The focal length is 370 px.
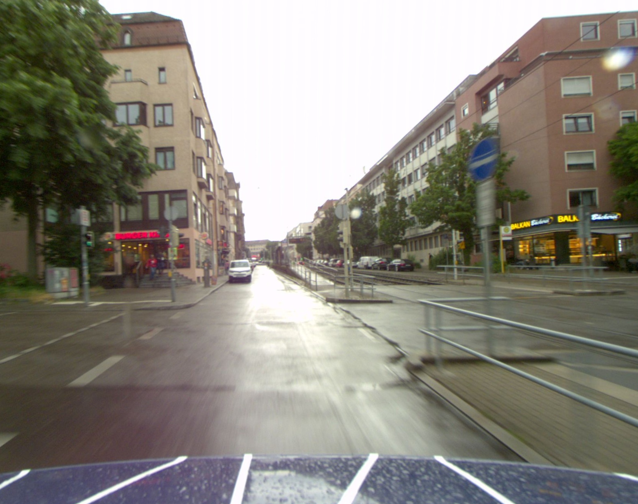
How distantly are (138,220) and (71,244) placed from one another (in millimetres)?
7953

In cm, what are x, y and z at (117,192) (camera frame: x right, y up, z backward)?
(-1213, 357, -2041)

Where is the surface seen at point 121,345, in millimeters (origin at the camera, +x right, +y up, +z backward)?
(-4217, -1970, -7160)

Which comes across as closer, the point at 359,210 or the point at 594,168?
the point at 594,168

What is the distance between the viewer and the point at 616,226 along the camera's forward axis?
30.5m

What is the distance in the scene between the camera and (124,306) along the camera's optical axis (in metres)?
13.2

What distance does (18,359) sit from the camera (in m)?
5.79

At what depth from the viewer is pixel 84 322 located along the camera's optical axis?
981 centimetres

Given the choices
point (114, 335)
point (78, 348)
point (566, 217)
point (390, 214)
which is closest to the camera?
point (78, 348)

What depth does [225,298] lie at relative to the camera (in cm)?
1646

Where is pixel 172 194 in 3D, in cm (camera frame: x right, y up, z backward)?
(-1092, 424, -2574)

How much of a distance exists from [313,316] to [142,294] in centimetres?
1081

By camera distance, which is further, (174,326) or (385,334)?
(174,326)

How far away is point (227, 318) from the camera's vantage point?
11.0 m

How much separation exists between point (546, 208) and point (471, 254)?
6.45 meters

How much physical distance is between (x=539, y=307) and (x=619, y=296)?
432cm

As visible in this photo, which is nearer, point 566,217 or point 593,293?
point 593,293

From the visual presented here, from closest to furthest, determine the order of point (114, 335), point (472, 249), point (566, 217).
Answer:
point (114, 335)
point (566, 217)
point (472, 249)

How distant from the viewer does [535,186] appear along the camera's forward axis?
33.1m

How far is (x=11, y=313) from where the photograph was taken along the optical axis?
1122cm

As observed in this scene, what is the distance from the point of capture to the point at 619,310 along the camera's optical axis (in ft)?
39.1

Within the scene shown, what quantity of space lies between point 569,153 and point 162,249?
31.5 metres

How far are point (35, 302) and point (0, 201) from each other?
27.8 ft
